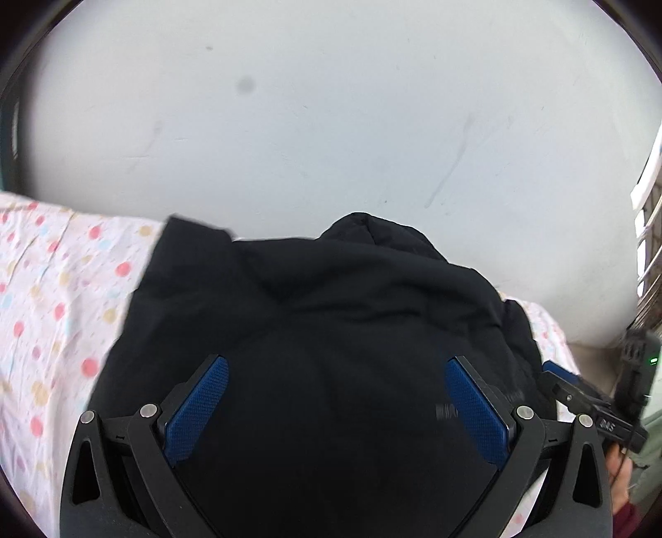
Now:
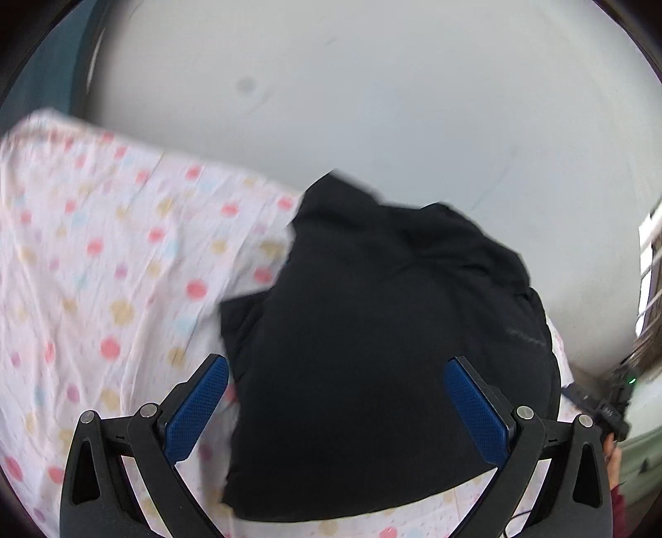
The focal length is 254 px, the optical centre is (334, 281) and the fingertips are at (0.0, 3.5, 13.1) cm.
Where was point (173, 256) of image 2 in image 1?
[67, 334]
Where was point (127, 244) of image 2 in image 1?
[39, 324]
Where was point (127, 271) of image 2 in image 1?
[40, 351]
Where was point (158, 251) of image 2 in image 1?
[60, 328]
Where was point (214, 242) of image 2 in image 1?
[106, 310]
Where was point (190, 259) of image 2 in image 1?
[86, 333]
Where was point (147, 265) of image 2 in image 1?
[53, 343]
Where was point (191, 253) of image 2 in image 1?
[86, 326]
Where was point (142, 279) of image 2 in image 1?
[50, 359]
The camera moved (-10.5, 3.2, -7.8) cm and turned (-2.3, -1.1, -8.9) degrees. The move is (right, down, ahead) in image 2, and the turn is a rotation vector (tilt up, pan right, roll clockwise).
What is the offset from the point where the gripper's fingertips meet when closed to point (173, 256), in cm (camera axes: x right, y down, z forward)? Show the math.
Match in image 1: (67, 334)
Lens distortion: too large to triangulate
Estimated depth ~ 23.4 cm
Right of the camera ~ -17.4 cm
Down from the camera ~ -2.7 cm
Offset = (right, down, depth) - fingertips = (-17.4, -2.7, 23.4) - (0.0, 3.5, 13.1) = (-17.4, -6.2, 10.3) cm
Between the fingers? no
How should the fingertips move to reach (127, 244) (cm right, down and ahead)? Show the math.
Match in image 1: (39, 324)
Lens distortion: too large to triangulate
Estimated depth ~ 22.1 cm
Right of the camera ~ -24.1 cm
Down from the camera ~ -4.3 cm
Offset = (right, down, depth) - fingertips = (-24.1, -4.3, 22.1) - (0.0, 3.5, 13.1) = (-24.1, -7.8, 9.0) cm
Between the fingers? no
